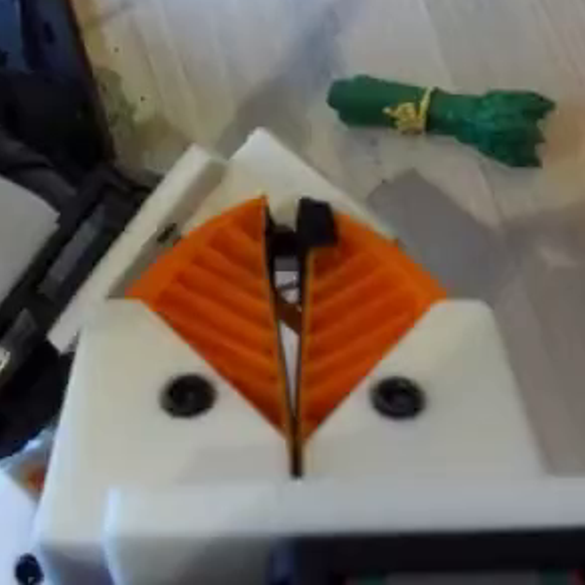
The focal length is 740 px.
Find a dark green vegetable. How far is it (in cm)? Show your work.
Pixel: (443, 115)
Opposite edges: (330, 107), (542, 131)
Size in pixels = √((542 - 330)² + (131 - 107)²) = 213 px
Actual size ≈ 10.1 cm
Depth = focal length × actual size / size in pixels = 740 × 10.1 / 213 = 35.1 cm
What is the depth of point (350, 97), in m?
0.36
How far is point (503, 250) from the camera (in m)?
0.36
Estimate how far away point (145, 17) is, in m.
0.44
